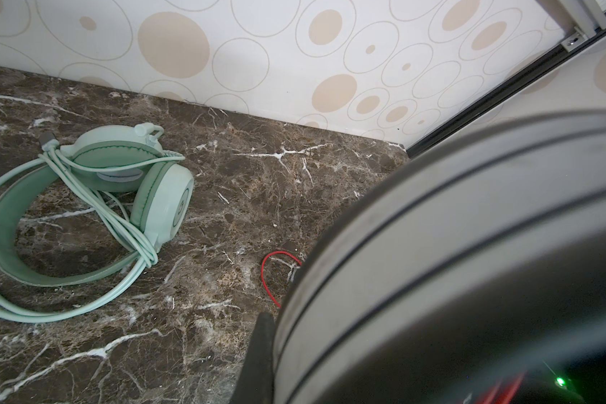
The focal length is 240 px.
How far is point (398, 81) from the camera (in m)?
0.553
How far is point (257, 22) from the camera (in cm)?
37.8
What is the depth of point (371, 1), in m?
0.386
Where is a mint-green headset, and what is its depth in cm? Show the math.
Position in the image: (116, 159)
Endpoints: (20, 165), (131, 283)
Size in the image = sqrt((131 - 20)^2 + (283 - 165)^2) = 162 px
Actual size: about 17.5 cm
Depth = focal length * actual size / size in the image = 240 * 17.5 / 162 = 25.9 cm
